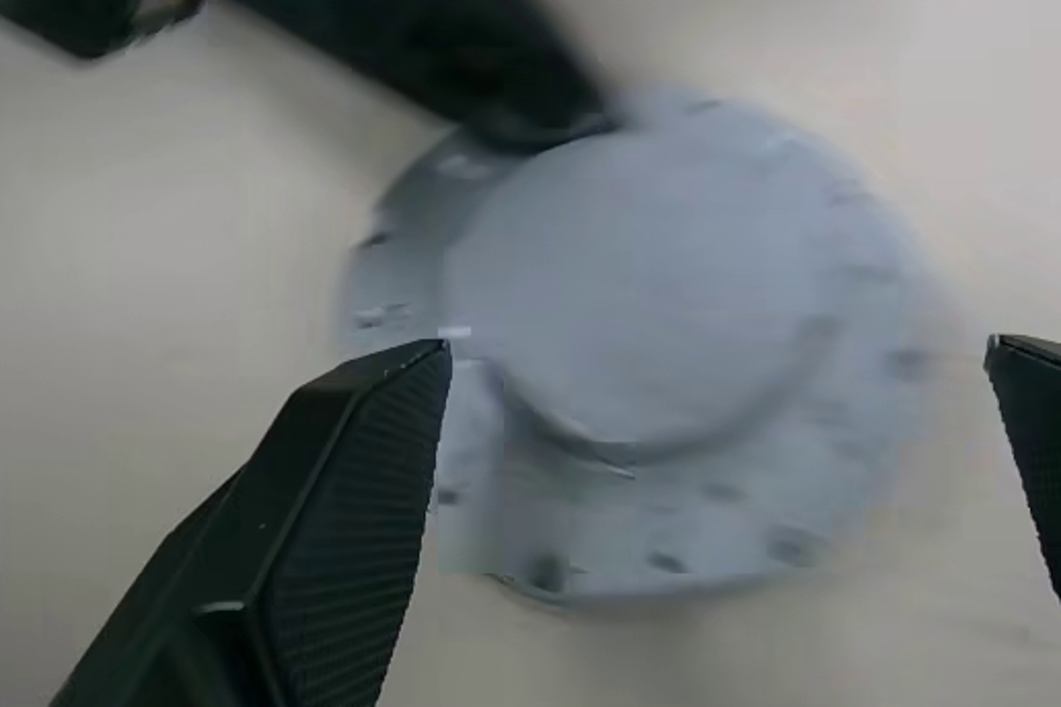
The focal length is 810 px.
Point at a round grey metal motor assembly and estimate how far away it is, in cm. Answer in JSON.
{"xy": [673, 296], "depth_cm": 13.2}
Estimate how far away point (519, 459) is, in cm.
12.9
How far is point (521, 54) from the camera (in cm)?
13.6
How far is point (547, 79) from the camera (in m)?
0.139
